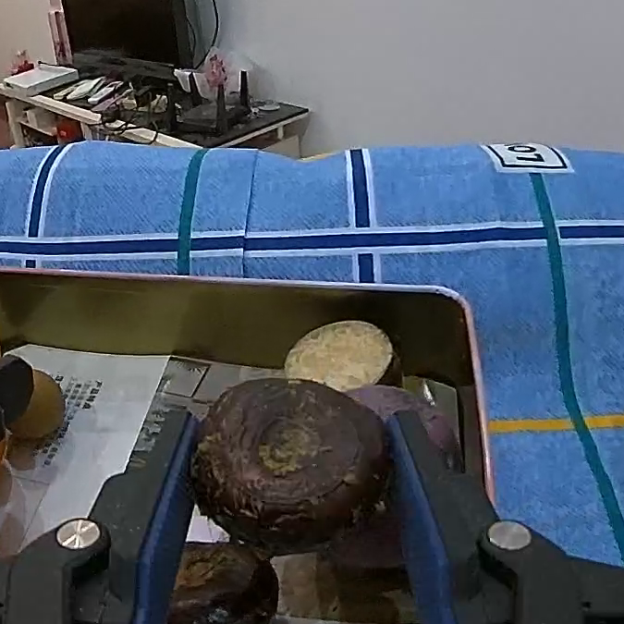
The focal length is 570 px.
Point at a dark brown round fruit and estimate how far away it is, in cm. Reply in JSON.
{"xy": [288, 467], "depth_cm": 10.2}
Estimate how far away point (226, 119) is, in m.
1.386
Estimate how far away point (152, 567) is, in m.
0.074
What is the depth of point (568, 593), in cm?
6.1
